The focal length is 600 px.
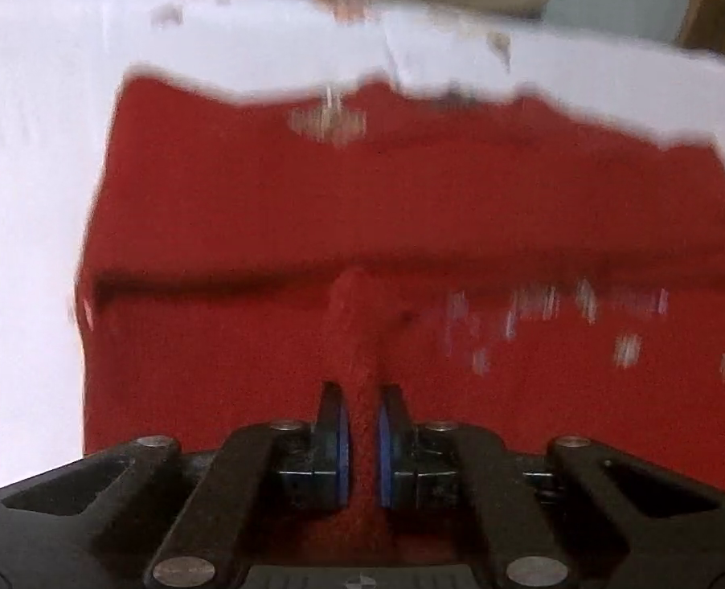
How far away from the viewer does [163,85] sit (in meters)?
0.312

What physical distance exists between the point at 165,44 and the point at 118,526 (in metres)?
0.436

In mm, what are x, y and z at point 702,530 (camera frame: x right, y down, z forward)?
(44, 31, 65)

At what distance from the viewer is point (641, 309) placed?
290 millimetres

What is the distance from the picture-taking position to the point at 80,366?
0.718 feet

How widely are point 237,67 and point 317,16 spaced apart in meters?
0.139

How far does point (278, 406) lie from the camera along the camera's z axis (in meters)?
0.214

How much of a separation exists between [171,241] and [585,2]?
54.74 inches

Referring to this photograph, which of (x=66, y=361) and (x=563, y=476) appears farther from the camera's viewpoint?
(x=66, y=361)

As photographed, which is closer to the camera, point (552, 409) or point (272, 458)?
point (272, 458)

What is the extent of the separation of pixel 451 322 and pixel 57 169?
227 mm

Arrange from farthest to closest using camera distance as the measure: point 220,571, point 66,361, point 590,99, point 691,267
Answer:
point 590,99 → point 691,267 → point 66,361 → point 220,571

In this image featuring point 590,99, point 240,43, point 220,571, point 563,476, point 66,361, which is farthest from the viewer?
point 590,99

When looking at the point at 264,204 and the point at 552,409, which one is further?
the point at 264,204

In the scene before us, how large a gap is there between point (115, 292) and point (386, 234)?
12.8cm

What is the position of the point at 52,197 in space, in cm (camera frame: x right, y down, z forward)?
(-16.3, -4.9, 28.4)

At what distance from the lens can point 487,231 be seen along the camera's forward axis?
29.9 cm

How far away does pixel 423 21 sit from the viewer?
1.798 feet

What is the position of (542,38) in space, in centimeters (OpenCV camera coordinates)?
(19.5, -27.4, 58.7)

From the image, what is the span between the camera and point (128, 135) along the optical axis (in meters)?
0.284

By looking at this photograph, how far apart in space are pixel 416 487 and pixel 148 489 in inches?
1.77

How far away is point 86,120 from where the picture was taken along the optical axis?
1.107ft

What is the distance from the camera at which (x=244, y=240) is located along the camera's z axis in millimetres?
261
